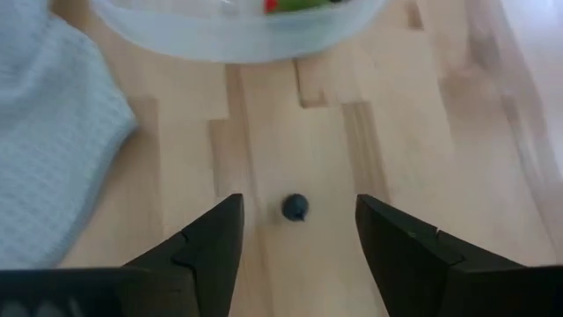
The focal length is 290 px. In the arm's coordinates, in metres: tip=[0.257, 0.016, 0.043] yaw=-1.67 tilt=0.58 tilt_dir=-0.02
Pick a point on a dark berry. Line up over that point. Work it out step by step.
Dark berry: at (295, 207)
Spot straight below the gripper: (303, 212)
Error right in the picture ≈ -0.004 m
Error up in the picture ≈ 0.003 m
Picture right, in the arm's axes = (cos(yaw), sin(yaw)) = (cos(-1.67), sin(-1.67)) = (-0.099, -0.995)
Picture up, in the arm's axes = (-sin(yaw), cos(yaw)) = (0.995, -0.099)
Move = error right × picture right + error up × picture up = -0.004 × (-0.099, -0.995) + 0.003 × (0.995, -0.099) = (0.003, 0.004) m
New position = tip + move = (0.257, 0.016) + (0.003, 0.004) = (0.260, 0.020) m
Length of the move = √(0.003² + 0.004²) = 0.005 m
Lined up before moving (within 0.02 m)? 0.005 < 0.02, so yes
